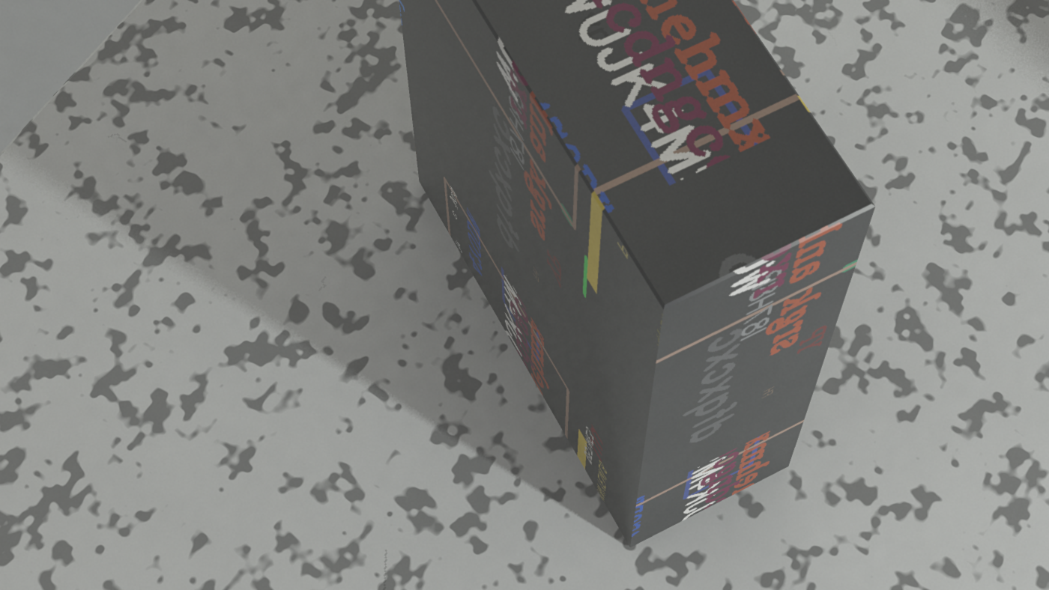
the point at [491, 184] ↔ the box @ [641, 229] distance (centimeters) ... 12.0
the point at [491, 184] camera range (centimeters) ... 61.4
excess range of the point at [81, 502] relative to the point at [511, 49] (centimeters) ... 15.0
the box @ [641, 229] depth value (centimeters) ... 50.2
the point at [143, 404] range from camera (centimeters) ... 69.1
